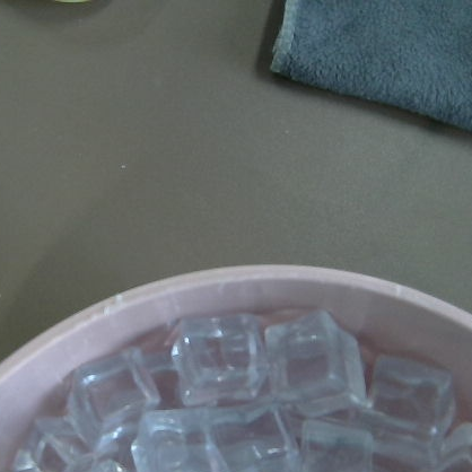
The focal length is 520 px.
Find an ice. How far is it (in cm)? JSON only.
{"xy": [217, 352], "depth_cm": 15.3}
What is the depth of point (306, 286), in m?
0.130
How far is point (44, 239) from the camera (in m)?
0.225
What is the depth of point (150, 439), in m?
0.149
